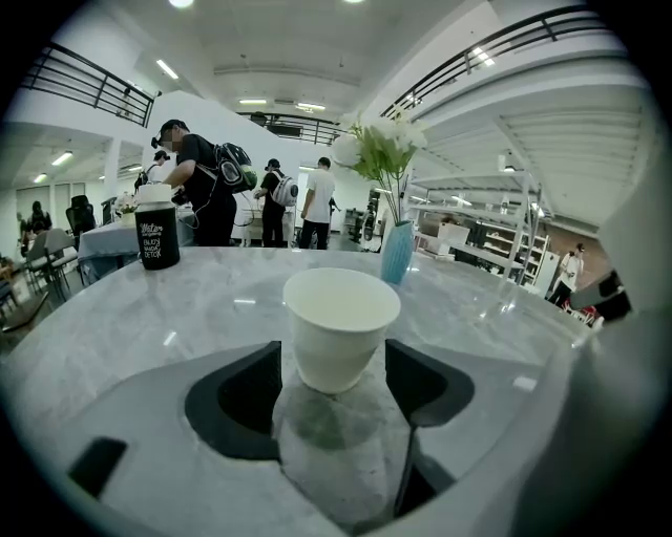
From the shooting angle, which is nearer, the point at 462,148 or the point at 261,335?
the point at 261,335

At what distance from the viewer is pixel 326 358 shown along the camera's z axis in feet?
0.248

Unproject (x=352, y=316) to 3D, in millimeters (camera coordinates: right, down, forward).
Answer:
(8, 25, 75)

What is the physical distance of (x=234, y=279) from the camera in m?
0.233

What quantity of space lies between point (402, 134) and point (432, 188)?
3.035 metres

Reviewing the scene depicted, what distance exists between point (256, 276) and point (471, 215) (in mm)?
2194

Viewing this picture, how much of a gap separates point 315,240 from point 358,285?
87.02 inches

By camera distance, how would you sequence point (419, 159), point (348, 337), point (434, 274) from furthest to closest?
1. point (419, 159)
2. point (434, 274)
3. point (348, 337)

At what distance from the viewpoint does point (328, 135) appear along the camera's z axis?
4.083m

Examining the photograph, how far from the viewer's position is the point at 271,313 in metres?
0.175

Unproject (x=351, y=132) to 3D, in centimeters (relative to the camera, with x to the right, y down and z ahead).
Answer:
(2.0, -18.5, 18.5)

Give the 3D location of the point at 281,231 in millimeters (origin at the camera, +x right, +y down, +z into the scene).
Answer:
(-931, -563, 2590)

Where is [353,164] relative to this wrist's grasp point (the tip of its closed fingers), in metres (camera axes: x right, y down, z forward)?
(0.018, -0.209, 0.112)

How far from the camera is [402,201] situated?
8.725ft

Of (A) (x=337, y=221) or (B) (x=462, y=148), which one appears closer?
(B) (x=462, y=148)

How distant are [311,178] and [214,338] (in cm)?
206.4

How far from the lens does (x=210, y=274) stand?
0.768 feet

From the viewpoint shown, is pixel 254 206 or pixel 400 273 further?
pixel 254 206

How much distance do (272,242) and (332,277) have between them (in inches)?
108.04

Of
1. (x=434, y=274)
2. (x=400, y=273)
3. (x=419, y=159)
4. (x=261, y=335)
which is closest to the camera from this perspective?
(x=261, y=335)

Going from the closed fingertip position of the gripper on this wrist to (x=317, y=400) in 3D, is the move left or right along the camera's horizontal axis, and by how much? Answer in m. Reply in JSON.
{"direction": "left", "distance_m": 0.021}

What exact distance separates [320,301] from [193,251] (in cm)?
43.3

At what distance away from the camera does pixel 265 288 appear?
0.223 meters

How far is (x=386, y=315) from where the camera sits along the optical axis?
78 mm

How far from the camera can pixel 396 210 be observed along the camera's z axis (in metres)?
0.277

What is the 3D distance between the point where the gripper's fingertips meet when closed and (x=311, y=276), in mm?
52

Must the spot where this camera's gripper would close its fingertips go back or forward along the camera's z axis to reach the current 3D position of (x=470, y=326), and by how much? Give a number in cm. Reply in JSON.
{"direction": "forward", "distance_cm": 7.4}
